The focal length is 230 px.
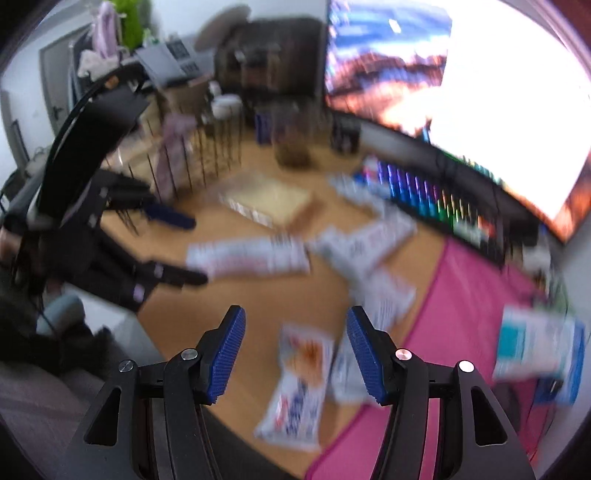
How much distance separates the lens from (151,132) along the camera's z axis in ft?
1.731

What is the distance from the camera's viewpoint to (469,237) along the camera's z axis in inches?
11.04

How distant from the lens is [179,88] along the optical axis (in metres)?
0.432

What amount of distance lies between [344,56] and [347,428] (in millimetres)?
505

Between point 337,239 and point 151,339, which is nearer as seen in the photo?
point 151,339

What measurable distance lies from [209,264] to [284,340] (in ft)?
0.433

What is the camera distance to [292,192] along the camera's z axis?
12.89 inches

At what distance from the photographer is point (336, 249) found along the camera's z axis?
0.267 meters

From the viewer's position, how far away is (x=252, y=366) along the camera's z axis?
192 mm

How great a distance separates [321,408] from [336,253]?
0.555 ft

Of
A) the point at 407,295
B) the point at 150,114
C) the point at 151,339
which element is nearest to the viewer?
the point at 151,339

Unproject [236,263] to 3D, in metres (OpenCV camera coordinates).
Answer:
(-0.068, 0.017, 0.262)

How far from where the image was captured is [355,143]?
43.5 cm

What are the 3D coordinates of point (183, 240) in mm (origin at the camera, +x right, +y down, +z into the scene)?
(-154, -11, 289)

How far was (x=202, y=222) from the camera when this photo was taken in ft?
1.023

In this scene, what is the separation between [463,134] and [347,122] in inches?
10.23

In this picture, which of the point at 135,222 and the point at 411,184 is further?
the point at 411,184

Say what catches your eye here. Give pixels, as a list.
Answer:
- wire basket [207,158]
